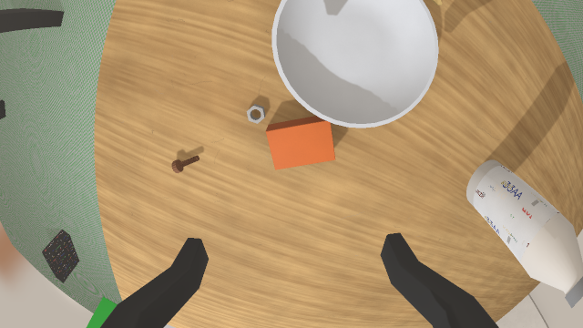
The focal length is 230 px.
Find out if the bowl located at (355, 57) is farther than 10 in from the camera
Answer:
no
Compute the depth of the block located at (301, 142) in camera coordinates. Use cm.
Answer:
It's 17.0 cm away.
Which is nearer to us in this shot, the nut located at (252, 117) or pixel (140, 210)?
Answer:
Going with the nut located at (252, 117).
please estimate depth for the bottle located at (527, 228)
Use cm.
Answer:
Estimated at 11.4 cm.
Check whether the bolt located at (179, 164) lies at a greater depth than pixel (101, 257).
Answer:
no
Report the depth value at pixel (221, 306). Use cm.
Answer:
I'd say 31.4 cm.
